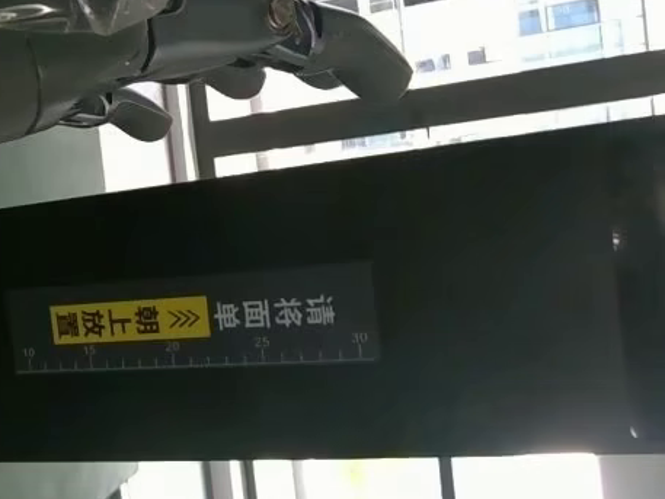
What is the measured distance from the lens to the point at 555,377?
0.911 feet

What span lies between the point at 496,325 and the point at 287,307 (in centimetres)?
9.1

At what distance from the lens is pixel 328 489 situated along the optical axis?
216.8 cm

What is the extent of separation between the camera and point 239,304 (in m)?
0.296

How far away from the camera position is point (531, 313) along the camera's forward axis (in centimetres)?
27.7

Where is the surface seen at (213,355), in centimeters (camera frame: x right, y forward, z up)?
(-5.8, 30.0, -5.1)

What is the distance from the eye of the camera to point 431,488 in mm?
2086

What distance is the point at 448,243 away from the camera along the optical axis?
28.0 cm

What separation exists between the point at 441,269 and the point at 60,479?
42.1cm

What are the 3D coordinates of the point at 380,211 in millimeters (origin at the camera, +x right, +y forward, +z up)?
(20, 283, 17)

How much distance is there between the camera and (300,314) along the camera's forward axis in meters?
0.292

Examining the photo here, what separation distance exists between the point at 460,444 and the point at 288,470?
2035 millimetres

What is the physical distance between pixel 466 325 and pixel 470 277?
2.1 centimetres

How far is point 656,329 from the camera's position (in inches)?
10.65

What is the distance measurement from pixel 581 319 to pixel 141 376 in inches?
7.97

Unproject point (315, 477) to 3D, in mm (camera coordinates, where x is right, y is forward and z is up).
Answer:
(-66, 2175, -783)

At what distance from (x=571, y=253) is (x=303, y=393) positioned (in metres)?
0.131

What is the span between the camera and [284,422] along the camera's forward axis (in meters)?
0.298
